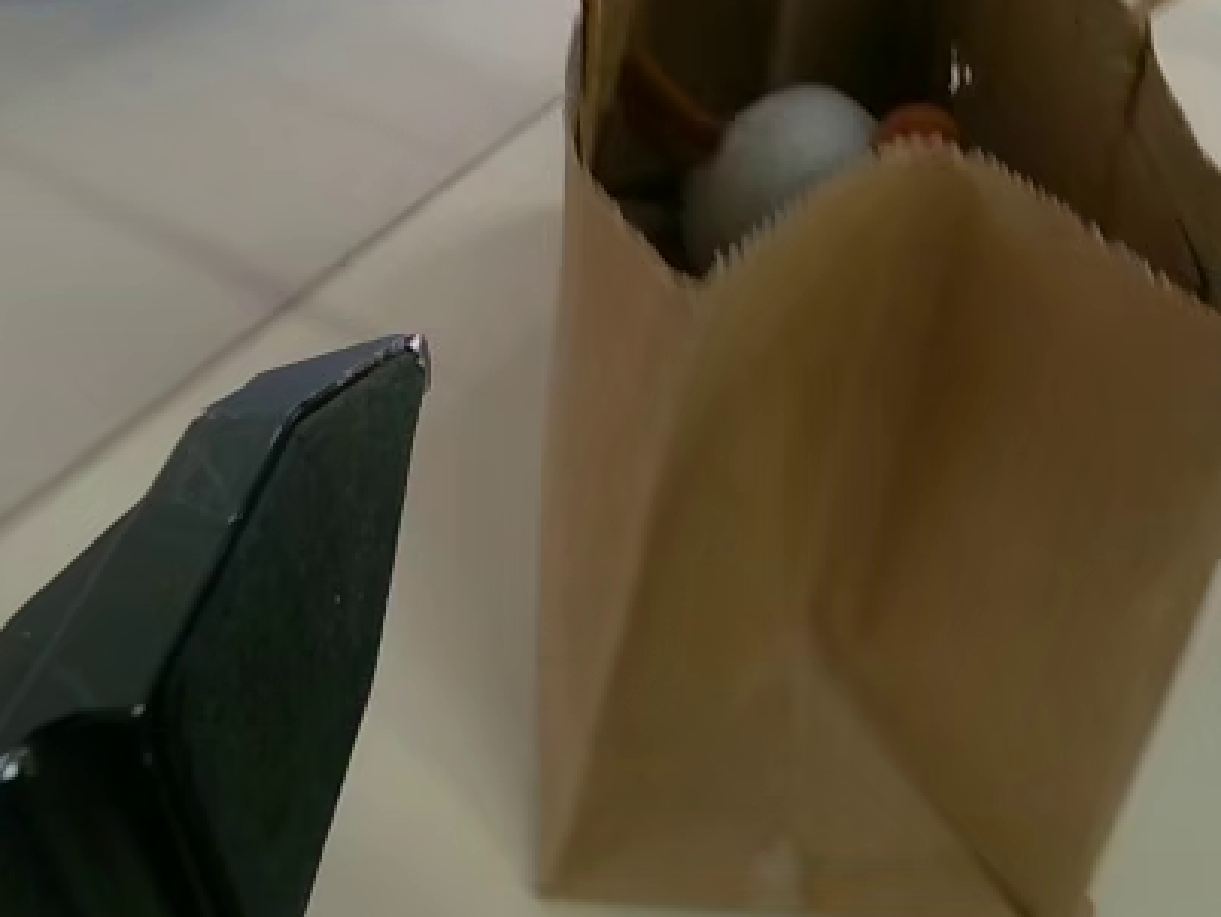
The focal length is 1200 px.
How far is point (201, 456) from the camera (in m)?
0.07
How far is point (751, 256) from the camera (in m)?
0.14
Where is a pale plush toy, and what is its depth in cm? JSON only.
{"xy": [779, 159], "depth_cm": 27.6}
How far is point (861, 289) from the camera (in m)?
0.15
